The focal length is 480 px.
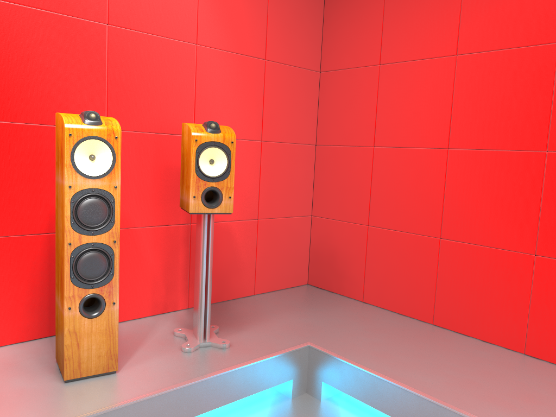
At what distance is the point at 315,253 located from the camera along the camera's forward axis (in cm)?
342

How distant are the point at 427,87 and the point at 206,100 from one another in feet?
4.11

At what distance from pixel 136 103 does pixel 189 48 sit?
45 cm

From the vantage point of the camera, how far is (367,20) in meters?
3.01

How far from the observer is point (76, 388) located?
183 centimetres

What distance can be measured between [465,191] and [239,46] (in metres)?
1.53

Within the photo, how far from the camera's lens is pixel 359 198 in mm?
3109

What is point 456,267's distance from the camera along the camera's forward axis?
2630 millimetres

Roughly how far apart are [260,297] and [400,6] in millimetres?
1969

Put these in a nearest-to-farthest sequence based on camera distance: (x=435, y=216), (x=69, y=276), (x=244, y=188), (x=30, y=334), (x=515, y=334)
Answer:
(x=69, y=276), (x=30, y=334), (x=515, y=334), (x=435, y=216), (x=244, y=188)

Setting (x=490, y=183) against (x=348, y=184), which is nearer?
(x=490, y=183)

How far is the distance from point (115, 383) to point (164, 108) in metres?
1.40

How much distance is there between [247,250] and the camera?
3064 millimetres

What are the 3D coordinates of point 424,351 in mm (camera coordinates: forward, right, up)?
(2365, 721, -700)

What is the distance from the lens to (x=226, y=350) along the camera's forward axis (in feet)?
7.39

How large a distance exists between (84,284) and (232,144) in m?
0.86

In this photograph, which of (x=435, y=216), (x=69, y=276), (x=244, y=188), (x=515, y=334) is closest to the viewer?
(x=69, y=276)

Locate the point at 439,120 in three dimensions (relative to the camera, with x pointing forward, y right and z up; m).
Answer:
(2.67, 0.90, 0.49)

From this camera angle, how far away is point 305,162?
3.32m

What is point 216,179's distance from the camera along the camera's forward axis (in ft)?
7.13

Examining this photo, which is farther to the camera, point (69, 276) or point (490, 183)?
point (490, 183)

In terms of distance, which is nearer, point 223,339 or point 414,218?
point 223,339

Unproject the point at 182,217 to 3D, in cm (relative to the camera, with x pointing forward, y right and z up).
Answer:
(272, -54, -5)
